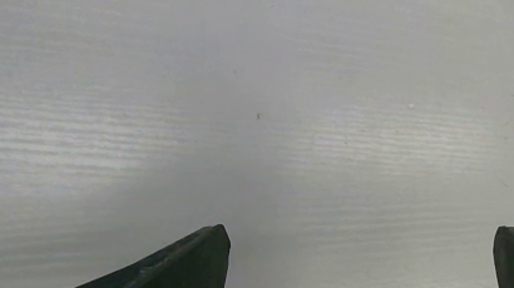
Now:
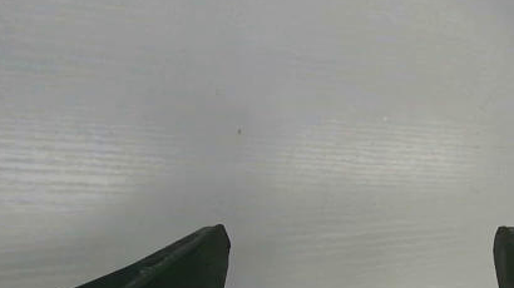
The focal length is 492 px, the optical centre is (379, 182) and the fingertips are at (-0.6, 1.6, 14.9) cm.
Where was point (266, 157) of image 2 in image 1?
[286, 143]
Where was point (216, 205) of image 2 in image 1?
[232, 193]
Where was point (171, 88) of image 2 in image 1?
[187, 69]
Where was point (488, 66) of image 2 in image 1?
out of view
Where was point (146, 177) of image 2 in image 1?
[159, 161]
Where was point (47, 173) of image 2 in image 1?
[57, 155]
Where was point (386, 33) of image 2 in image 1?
[414, 14]
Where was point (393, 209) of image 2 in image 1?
[417, 201]
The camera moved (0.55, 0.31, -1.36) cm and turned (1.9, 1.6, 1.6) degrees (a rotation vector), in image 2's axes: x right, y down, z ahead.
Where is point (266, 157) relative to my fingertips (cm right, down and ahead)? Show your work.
Match in image 1: (286, 143)
Lens distortion: small
Corrected for the turn = (286, 143) rotated by (-1.9, -1.6, -1.6) degrees = (271, 162)
Parallax in x = 271 - 266 = 5 px, too small to triangulate
Depth by eye ~ 24.9 cm
Right of the camera = (x - centre x) * depth / focal length = (266 - 379) * 24.9 / 492 = -5.7 cm
Down from the camera = (y - centre y) * depth / focal length = (157 - 182) * 24.9 / 492 = -1.3 cm
From the fingertips = (right, down, depth) - fingertips = (-5.7, -1.3, 24.9) - (-0.6, 1.6, 14.9) = (-5.1, -2.9, 10.0) cm
Between the fingers? no
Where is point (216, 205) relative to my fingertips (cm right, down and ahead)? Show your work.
Match in image 1: (232, 193)
Lens distortion: small
Corrected for the turn = (232, 193) rotated by (-1.9, -1.6, -1.6) degrees = (217, 214)
Parallax in y = 214 - 205 = 9 px, too small to triangulate
Depth by eye ~ 23.8 cm
Right of the camera = (x - centre x) * depth / focal length = (216 - 379) * 23.8 / 492 = -7.9 cm
Down from the camera = (y - centre y) * depth / focal length = (205 - 182) * 23.8 / 492 = 1.1 cm
From the fingertips = (right, down, depth) - fingertips = (-7.9, 1.1, 23.8) - (-0.6, 1.6, 14.9) = (-7.3, -0.5, 8.9) cm
Between the fingers? no
